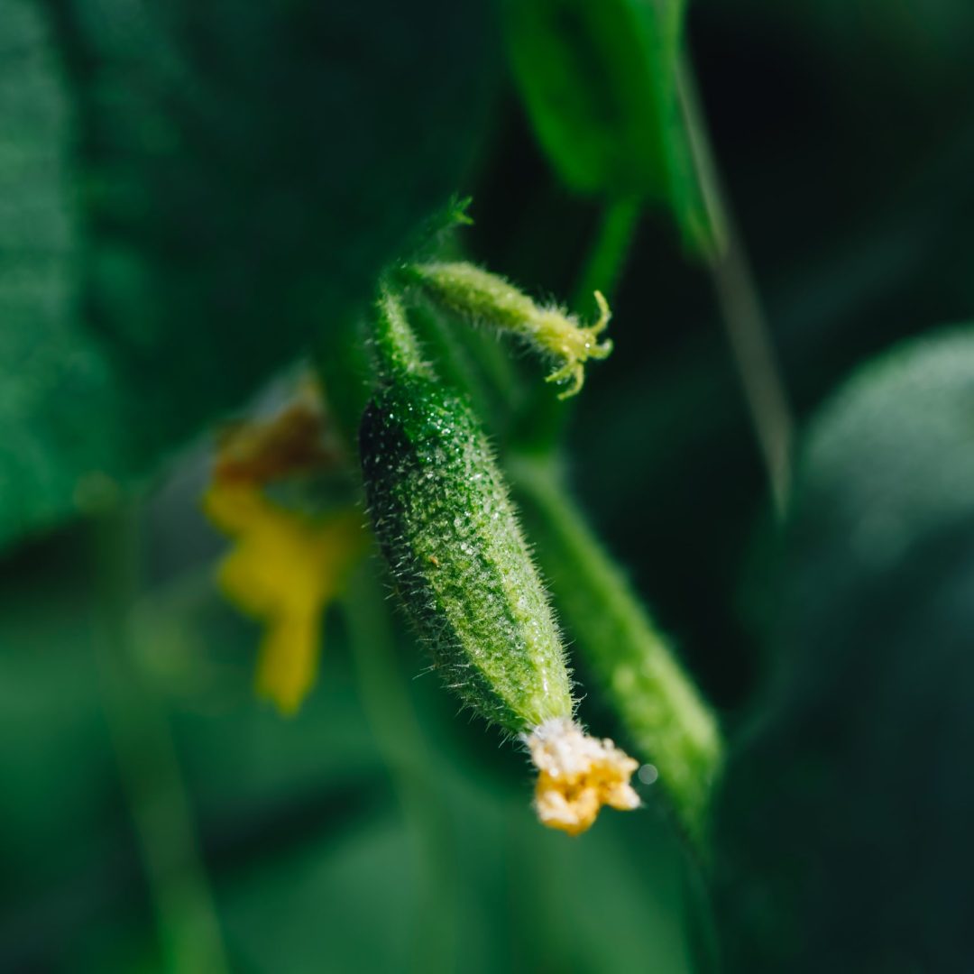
<question>Pick the nearer of the green bud at (518, 316) and the yellow flower petal at (281, 581).</question>
<answer>green bud</answer>
<question>How far does the camera sit from the young cucumber at (476, 576), in mm? Roughly is fine. Digits only.</question>
<answer>194</answer>
<question>From where the camera stands, is the surface at (399, 731) or the surface at (851, 538) closer?</question>
<answer>surface at (851, 538)</answer>
<question>dist the green bud at (518, 316) to the young cucumber at (476, 576), in mm? Roughly is fine. Digits only.</question>
<answer>24</answer>
<question>does the camera sit more than 400 millimeters from the surface at (826, 791)</question>
<answer>nope</answer>
<question>Please tell me the depth of the surface at (402, 669) as seen from the camera. Measure in mm. Roughly is fine. Digits only.</question>
<answer>339</answer>
